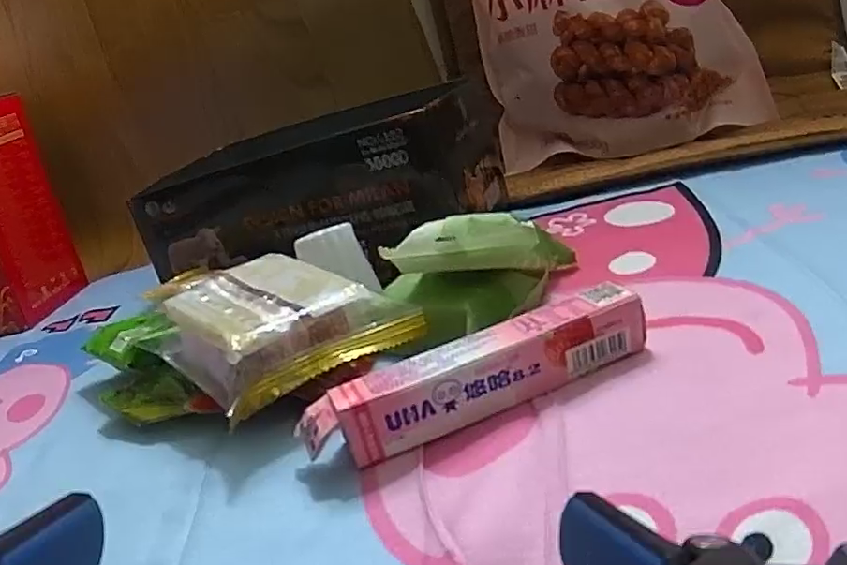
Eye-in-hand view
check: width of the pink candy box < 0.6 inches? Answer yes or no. No
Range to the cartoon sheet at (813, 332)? About 8.3 inches.
